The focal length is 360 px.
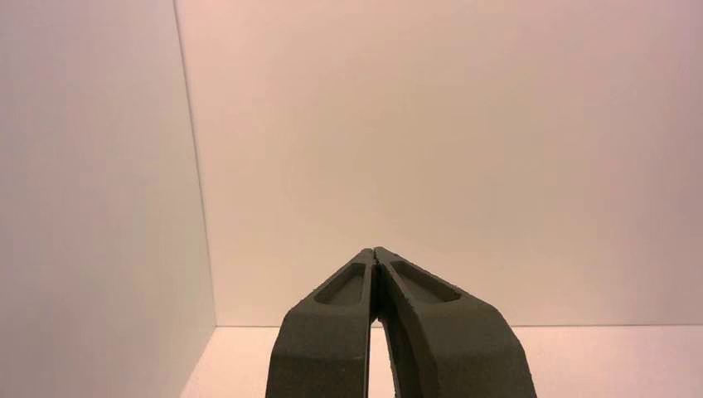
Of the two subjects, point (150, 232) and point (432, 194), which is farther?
point (432, 194)

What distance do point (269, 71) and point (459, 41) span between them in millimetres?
259

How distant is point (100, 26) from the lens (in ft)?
1.170

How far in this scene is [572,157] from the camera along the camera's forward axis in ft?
1.703

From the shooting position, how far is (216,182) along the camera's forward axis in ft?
1.798

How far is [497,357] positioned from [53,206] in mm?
376

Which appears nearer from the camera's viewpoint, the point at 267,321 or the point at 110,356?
the point at 110,356

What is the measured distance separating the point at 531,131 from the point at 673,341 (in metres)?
0.453

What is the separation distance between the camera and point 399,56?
483 millimetres

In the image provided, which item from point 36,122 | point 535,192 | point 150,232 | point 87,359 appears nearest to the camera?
point 36,122

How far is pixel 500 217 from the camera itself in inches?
21.66

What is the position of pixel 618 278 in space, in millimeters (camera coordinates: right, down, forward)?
(438, 125, 582)

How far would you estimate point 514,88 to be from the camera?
1.609 ft

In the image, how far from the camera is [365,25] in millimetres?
473

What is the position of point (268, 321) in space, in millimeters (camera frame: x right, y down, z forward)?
(-143, 207, 622)

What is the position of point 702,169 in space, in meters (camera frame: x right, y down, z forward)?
(0.518, -0.048, 0.524)

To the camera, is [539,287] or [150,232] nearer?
[150,232]

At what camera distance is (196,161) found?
0.539 metres

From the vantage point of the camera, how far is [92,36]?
0.348 m

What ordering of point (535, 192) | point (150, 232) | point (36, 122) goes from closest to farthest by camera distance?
point (36, 122) → point (150, 232) → point (535, 192)

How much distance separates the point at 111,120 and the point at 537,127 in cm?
53.2

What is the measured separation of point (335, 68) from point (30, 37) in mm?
316

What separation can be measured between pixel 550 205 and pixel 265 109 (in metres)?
0.446
